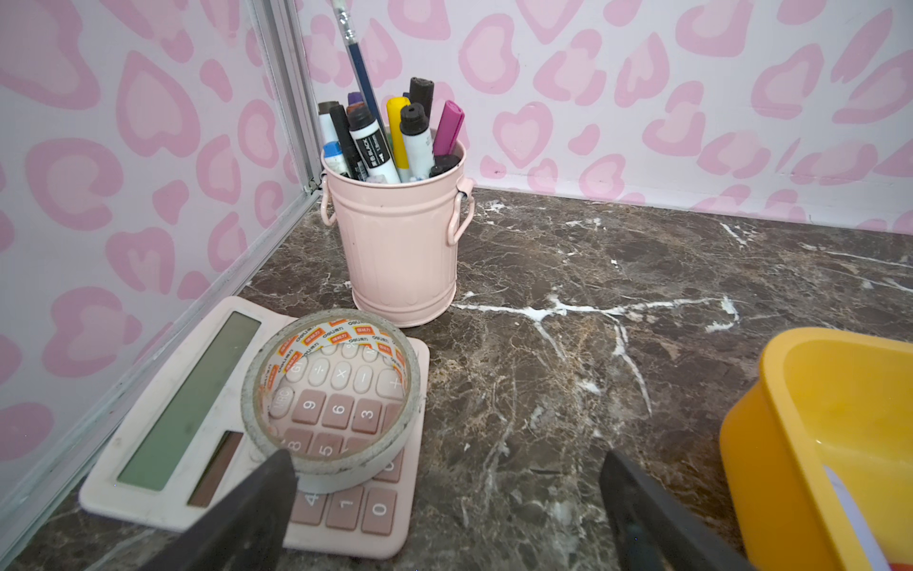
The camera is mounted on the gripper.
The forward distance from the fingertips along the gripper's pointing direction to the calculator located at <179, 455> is four centimetres.
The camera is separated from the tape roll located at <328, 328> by twenty centimetres.
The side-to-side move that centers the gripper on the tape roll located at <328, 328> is seven centimetres left.
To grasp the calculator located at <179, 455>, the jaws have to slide left.
